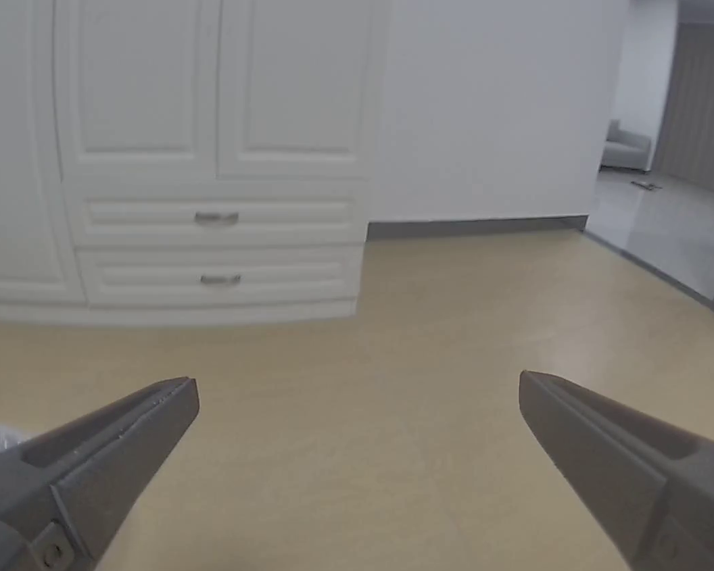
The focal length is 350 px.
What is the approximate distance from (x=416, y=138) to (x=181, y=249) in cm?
106.6

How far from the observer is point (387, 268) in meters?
1.421

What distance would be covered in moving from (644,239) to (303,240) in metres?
2.306

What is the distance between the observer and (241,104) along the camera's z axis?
2.304ft

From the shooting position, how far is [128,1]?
0.502m

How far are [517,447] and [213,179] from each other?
0.938m

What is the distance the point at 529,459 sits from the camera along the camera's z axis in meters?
0.719

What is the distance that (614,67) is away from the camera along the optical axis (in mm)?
1469

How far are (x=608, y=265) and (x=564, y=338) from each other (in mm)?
823

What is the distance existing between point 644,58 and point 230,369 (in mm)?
6407

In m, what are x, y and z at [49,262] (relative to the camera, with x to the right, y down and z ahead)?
(-0.835, -0.019, 0.767)

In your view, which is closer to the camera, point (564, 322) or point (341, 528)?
point (341, 528)

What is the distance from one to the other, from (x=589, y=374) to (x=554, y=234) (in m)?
1.232

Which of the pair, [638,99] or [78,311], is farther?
[638,99]

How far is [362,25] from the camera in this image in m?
0.667

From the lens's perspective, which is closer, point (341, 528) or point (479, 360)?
point (341, 528)

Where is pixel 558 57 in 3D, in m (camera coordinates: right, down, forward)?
(1.028, -1.084, 1.356)

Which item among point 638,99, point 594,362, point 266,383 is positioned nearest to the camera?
point 266,383

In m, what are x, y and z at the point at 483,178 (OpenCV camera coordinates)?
(0.631, -0.510, 1.614)

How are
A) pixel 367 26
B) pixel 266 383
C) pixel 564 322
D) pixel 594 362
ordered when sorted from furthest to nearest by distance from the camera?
pixel 564 322 → pixel 594 362 → pixel 266 383 → pixel 367 26

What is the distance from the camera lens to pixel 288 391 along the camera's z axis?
2.789ft

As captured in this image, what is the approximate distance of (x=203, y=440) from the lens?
69.9 cm

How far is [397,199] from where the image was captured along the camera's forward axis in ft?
5.100
